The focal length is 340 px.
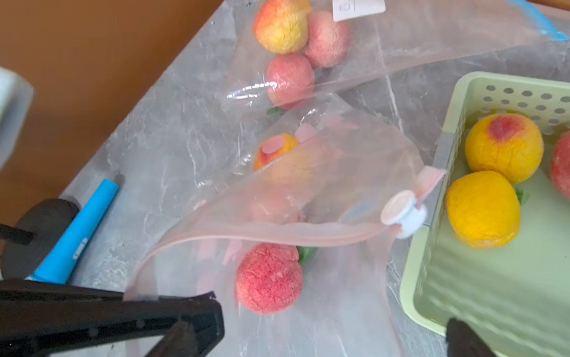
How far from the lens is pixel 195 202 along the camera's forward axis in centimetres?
44.4

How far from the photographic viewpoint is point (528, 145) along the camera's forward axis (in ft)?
0.890

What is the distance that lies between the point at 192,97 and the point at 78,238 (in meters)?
0.225

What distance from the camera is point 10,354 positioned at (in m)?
0.109

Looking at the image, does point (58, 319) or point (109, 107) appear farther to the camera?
point (109, 107)

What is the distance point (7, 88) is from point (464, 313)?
33.7 centimetres

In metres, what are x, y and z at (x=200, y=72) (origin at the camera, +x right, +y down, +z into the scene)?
(-0.129, -0.156, 0.534)

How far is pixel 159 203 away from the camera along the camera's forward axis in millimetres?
466

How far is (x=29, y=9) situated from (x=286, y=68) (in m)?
0.334

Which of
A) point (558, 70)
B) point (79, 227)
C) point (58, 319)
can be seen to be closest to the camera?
point (58, 319)

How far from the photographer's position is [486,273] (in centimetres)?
29.8

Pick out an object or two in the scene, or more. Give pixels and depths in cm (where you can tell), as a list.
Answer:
- bag (318, 350): 33.4 cm
- slider (403, 213)

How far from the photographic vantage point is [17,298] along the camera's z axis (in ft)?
0.423

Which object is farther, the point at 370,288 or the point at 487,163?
the point at 370,288

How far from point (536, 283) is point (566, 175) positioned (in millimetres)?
91

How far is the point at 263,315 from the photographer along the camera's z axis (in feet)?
1.194

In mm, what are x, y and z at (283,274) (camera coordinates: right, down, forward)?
(1, 72, 285)

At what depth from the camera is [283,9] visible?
0.358 metres
